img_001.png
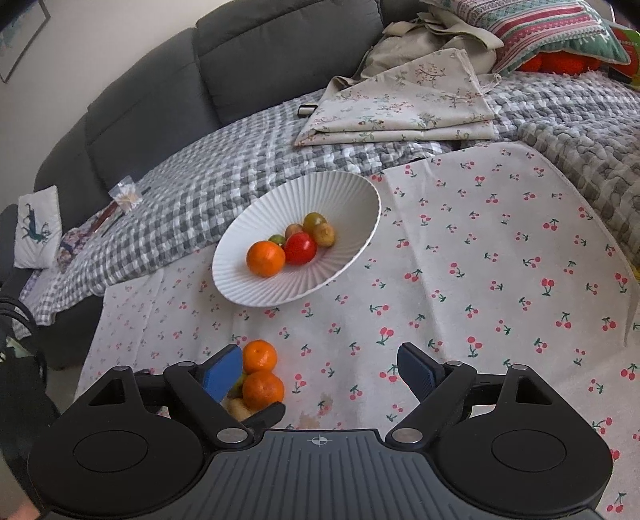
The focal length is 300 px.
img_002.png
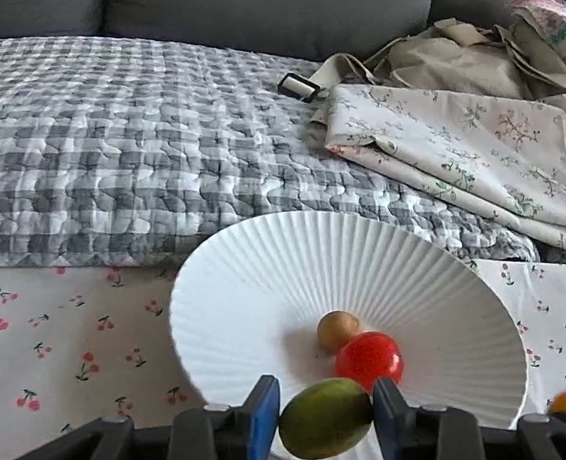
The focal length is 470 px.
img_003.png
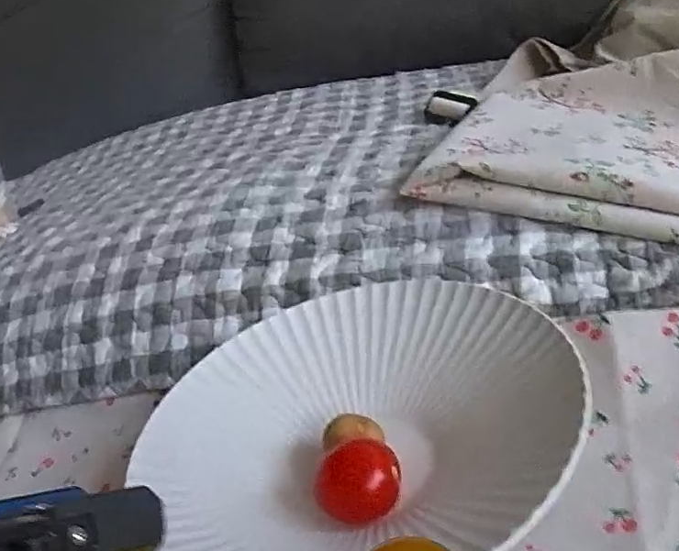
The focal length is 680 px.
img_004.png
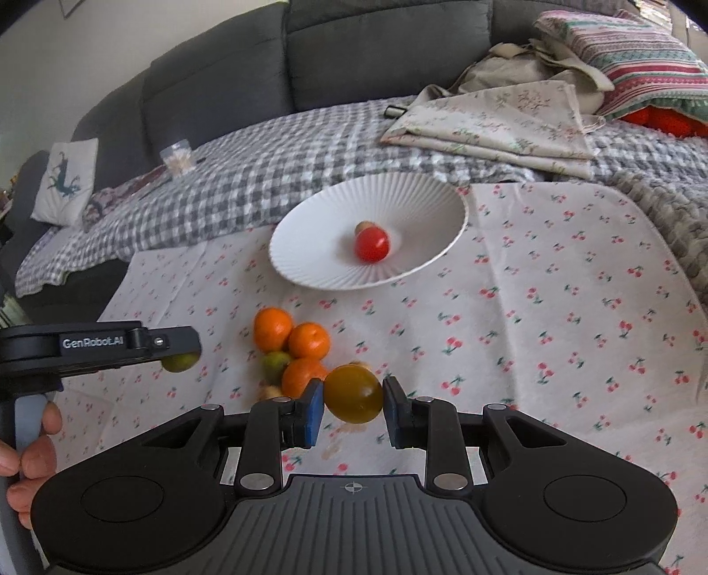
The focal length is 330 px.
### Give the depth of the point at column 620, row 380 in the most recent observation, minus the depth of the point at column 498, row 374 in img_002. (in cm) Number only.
-6.1

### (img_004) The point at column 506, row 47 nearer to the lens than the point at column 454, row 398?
Nope.

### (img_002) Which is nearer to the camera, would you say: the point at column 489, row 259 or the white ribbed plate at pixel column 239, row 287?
white ribbed plate at pixel column 239, row 287

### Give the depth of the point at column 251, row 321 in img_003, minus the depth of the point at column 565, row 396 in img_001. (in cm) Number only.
26.4

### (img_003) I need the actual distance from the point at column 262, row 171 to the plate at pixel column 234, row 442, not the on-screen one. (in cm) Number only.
26.9

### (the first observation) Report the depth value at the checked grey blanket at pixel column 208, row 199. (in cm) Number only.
45.9

